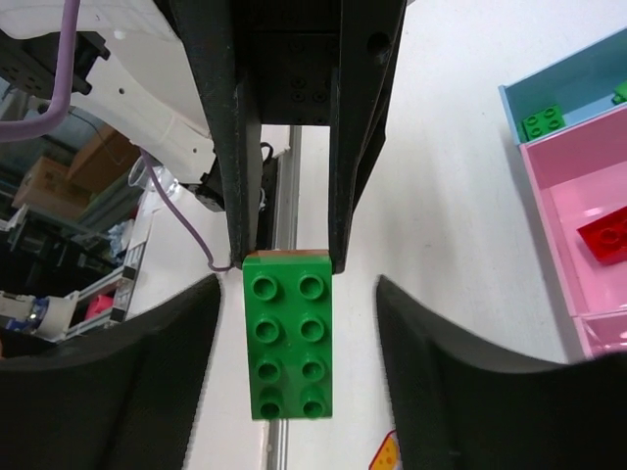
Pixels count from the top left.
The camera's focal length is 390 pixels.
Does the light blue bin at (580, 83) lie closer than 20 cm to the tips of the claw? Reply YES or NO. NO
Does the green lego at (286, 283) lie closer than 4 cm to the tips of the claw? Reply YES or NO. YES
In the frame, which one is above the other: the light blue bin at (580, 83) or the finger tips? the light blue bin at (580, 83)
